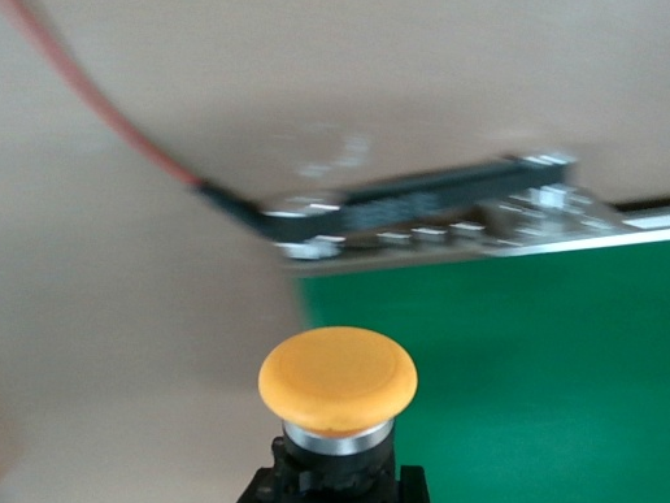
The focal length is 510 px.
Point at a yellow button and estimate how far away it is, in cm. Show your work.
Location: (334, 382)
Edge pixels: (259, 381), (416, 381)
Size in pixels = 416 - 259 = 157 px
True size ≈ 3.9 cm
Depth = focal length · true size / size in pixels = 510 · 3.9 / 157 = 12.7 cm
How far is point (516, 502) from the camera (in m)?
0.248
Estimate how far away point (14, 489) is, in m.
0.375
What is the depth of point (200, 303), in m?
0.290
